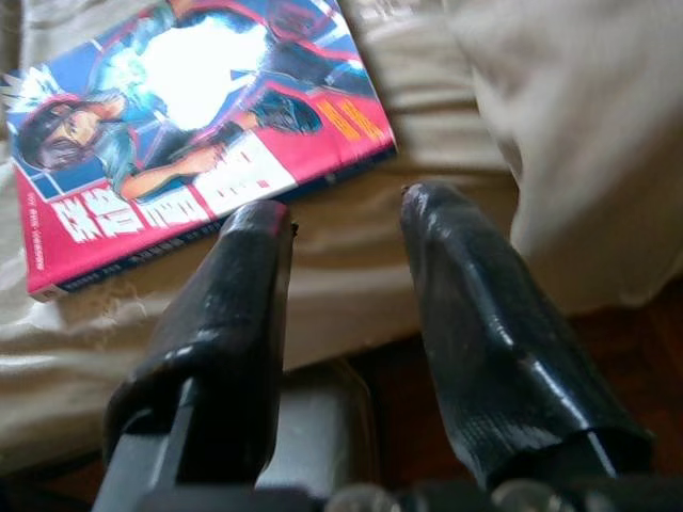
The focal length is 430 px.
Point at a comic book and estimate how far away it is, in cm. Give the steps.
Pixel: (207, 107)
Edge pixels: (18, 187), (355, 47)
Apparent size = √((355 - 18)² + (187 - 47)²) = 365 px
Real size ≈ 20.2 cm
Distance = focal length · real size / apparent size = 430 · 20.2 / 365 = 23.8 cm
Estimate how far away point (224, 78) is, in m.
0.226
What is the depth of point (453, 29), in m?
0.199
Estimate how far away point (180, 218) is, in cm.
21.3
